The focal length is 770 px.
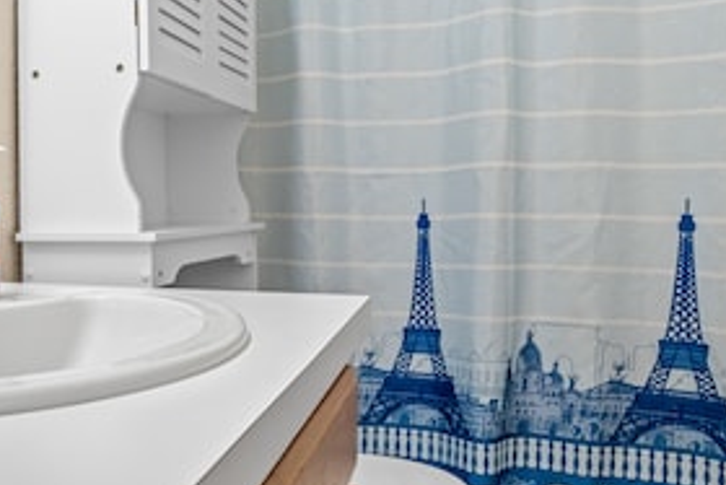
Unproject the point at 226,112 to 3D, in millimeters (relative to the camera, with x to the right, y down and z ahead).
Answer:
(-298, -281, 1645)

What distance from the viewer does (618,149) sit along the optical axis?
1781mm

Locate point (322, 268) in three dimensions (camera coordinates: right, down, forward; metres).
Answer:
(-0.10, 0.06, 1.83)

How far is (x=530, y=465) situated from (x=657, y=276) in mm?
479

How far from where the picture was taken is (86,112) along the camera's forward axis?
117 centimetres

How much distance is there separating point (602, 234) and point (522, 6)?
52 cm

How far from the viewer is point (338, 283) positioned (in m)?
1.83

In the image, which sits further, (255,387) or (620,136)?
(620,136)

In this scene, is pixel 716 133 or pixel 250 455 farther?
pixel 716 133

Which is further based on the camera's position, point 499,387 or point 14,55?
point 499,387

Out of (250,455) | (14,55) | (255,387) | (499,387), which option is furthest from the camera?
(499,387)

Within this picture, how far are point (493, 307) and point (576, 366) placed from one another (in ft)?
0.69

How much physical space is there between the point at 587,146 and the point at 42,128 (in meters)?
1.14

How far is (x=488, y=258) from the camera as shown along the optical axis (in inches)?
68.9

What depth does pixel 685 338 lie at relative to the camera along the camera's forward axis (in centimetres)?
177

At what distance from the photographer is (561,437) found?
1.79 meters

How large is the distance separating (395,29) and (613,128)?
51cm

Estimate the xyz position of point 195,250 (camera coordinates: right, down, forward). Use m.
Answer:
(-0.30, 0.01, 1.37)

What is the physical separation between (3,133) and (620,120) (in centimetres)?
127

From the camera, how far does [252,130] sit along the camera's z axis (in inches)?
73.2

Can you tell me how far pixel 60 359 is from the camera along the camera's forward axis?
2.97ft

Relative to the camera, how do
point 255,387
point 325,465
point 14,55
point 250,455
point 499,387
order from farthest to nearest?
1. point 499,387
2. point 14,55
3. point 325,465
4. point 255,387
5. point 250,455

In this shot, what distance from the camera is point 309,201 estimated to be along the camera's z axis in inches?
72.0
